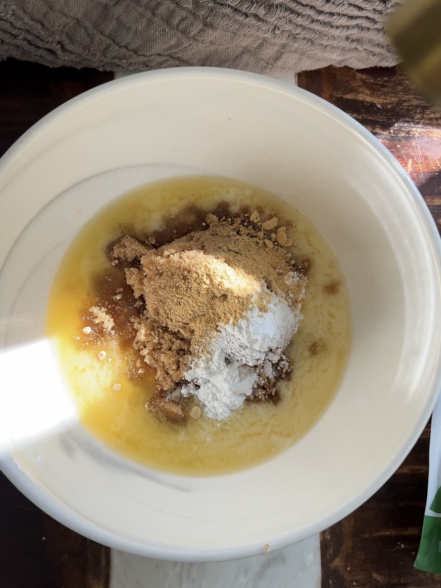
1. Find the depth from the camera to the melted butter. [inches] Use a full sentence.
The melted butter is at a depth of 12.5in.
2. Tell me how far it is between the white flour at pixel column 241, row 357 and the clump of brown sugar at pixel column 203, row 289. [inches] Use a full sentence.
The real-world distance between the white flour at pixel column 241, row 357 and the clump of brown sugar at pixel column 203, row 289 is approximately 1.6in.
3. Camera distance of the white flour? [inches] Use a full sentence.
The depth at the white flour is 11.9in.
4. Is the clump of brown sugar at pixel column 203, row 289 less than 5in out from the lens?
No.
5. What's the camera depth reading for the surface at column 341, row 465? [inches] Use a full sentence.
From the viewpoint of this photo, the surface at column 341, row 465 is 11.2in away.
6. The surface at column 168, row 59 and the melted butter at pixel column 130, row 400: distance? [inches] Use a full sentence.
Measured point to point, the surface at column 168, row 59 and the melted butter at pixel column 130, row 400 are 6.9in apart.
